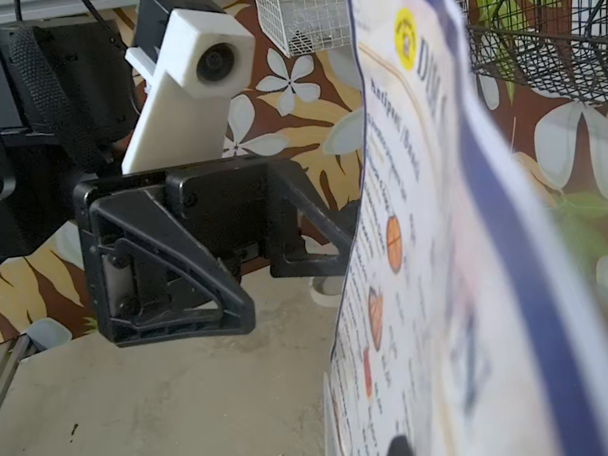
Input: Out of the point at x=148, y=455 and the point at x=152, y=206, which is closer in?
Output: The point at x=152, y=206
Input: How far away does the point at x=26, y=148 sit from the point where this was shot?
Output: 30.0 centimeters
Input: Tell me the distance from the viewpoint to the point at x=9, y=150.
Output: 29.6 centimeters
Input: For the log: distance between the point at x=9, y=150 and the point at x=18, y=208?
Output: 3.0 centimeters
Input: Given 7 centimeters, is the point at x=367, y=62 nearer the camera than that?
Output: No
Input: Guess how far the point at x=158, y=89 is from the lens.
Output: 22.4 centimeters
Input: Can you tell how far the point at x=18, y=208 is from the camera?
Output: 29.9 centimeters
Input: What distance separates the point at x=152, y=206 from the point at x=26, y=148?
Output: 12.5 centimeters
